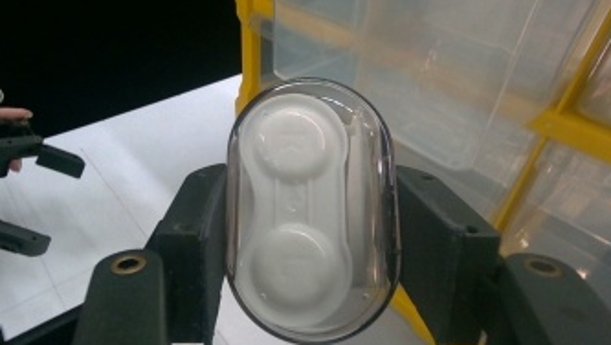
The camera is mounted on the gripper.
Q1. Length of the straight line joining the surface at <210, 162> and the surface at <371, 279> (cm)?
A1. Close to 42.8 centimetres.

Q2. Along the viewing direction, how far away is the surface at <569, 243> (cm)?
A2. 22.3 centimetres or so.

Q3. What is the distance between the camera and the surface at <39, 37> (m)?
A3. The camera is 1.017 metres from the surface at <39, 37>.

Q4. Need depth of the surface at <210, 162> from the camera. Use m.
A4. 0.493 metres or so.

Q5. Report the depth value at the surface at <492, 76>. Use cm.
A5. About 21.6 centimetres from the camera.

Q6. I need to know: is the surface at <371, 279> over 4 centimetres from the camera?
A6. yes

